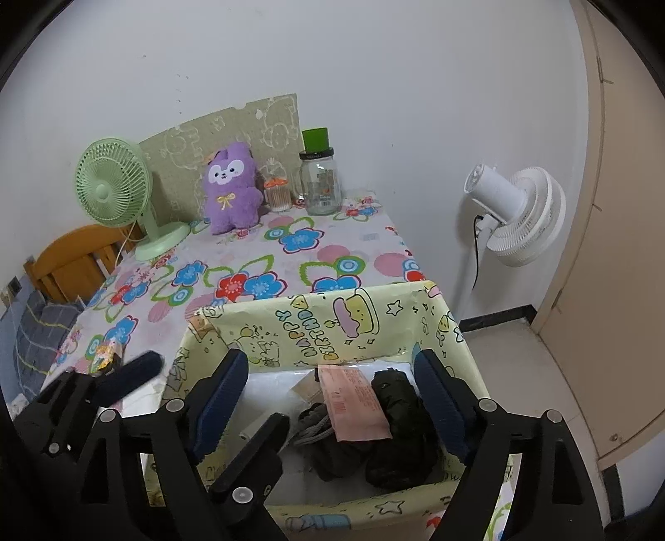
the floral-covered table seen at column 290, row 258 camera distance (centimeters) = 42.1
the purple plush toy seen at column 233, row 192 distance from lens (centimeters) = 51.1
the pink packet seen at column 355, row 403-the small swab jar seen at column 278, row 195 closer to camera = pink packet
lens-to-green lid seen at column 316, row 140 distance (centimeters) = 44.9
